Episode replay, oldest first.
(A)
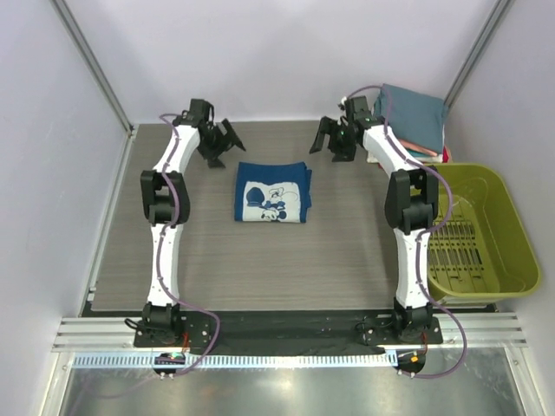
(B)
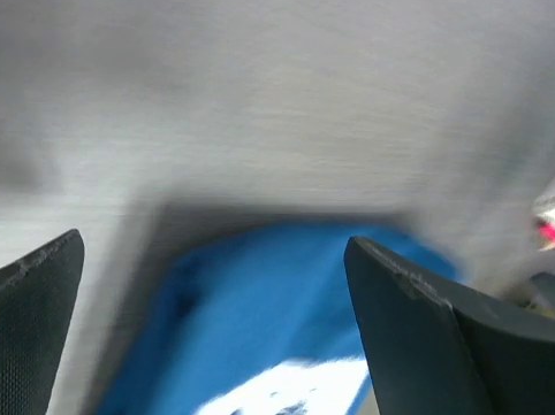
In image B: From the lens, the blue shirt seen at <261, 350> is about 23.0 cm away.
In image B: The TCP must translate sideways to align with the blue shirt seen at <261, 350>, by 2.1 cm to the right.
